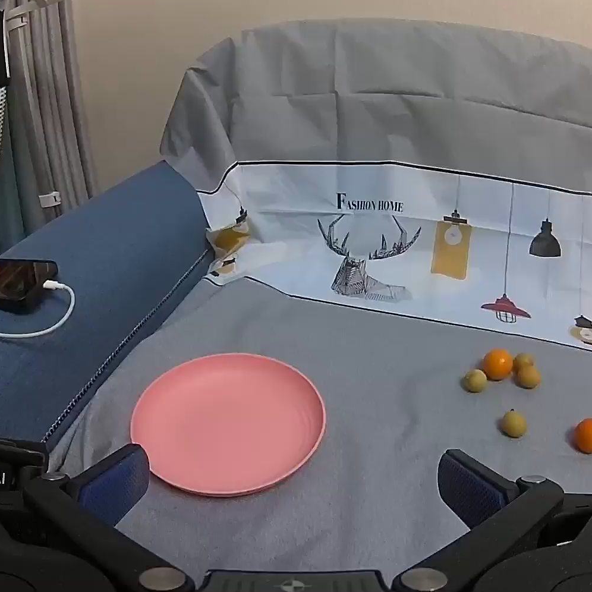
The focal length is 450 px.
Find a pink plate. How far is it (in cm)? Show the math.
Location: (227, 423)
Edges: (130, 425), (326, 425)
Apparent size = 326 − 130 = 196 px
True size ≈ 20.2 cm
Depth = focal length × true size / apparent size = 450 × 20.2 / 196 = 46.4 cm
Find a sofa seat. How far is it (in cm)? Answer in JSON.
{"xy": [358, 518], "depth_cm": 37.5}
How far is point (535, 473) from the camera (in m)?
0.40
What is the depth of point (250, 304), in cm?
65.4
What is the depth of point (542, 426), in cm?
44.9
